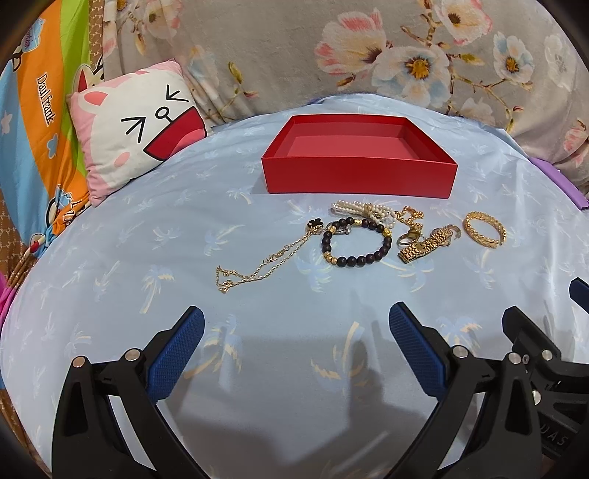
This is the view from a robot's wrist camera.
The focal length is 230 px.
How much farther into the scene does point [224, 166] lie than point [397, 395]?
roughly 27.5 centimetres

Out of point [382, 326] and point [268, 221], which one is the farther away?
point [268, 221]

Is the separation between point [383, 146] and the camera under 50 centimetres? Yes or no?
yes

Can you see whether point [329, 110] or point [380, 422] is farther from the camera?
point [329, 110]

